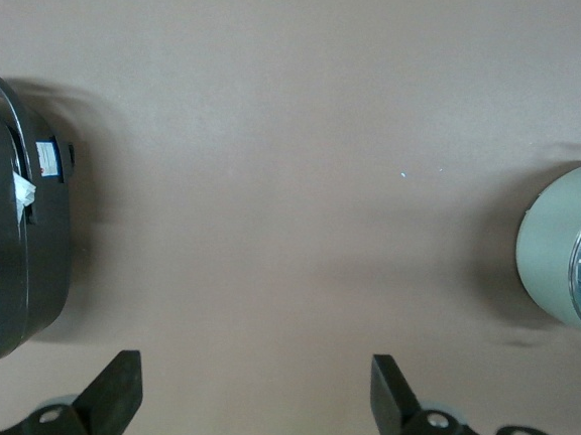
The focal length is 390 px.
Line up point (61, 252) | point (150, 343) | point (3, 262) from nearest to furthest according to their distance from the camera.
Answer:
point (3, 262) → point (61, 252) → point (150, 343)

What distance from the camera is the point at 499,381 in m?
0.641

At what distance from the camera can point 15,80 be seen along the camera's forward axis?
1.881 feet

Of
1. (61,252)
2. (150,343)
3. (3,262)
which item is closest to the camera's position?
(3,262)

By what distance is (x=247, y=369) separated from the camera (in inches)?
25.27

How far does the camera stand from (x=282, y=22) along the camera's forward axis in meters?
0.560

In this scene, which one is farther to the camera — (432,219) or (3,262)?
(432,219)

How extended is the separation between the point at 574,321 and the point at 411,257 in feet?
0.724

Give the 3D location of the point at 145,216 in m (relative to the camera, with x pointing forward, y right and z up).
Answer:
(0.604, -0.226, 0.001)

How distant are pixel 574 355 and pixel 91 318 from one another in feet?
2.598

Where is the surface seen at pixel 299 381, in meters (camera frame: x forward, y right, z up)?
(0.644, 0.014, -0.274)

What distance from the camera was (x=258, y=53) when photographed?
566mm

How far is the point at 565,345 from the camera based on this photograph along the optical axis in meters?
0.630

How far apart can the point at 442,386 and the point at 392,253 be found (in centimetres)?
24.6

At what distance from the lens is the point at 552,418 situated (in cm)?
65.1

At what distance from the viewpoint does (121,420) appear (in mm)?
127

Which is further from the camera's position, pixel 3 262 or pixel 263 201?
pixel 263 201

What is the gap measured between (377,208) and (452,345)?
259 mm

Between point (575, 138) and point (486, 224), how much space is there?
0.570ft

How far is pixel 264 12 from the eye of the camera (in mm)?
558

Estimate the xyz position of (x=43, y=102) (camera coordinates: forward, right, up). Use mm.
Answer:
(578, -370, 173)

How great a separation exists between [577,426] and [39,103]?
1.005 meters

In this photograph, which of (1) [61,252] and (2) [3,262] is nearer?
(2) [3,262]
